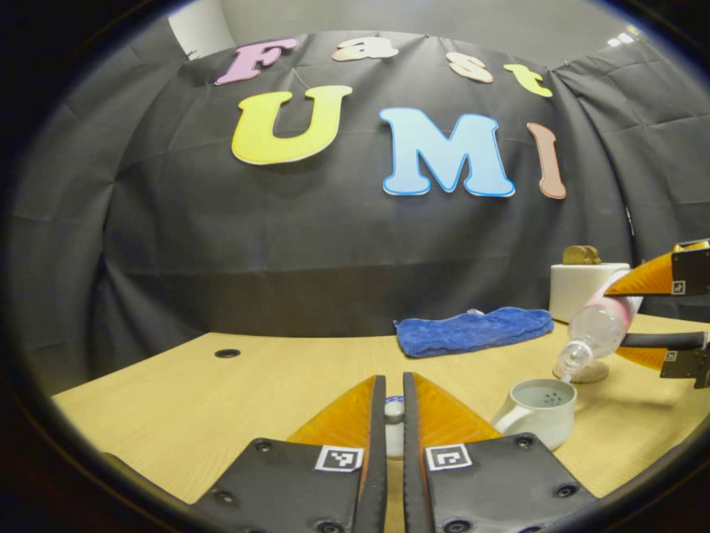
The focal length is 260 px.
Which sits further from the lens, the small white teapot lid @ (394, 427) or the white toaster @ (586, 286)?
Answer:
The white toaster
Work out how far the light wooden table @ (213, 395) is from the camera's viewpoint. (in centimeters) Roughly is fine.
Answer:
28 cm
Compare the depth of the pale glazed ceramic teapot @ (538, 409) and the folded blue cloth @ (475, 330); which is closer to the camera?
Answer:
The pale glazed ceramic teapot
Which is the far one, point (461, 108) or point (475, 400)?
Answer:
Point (461, 108)
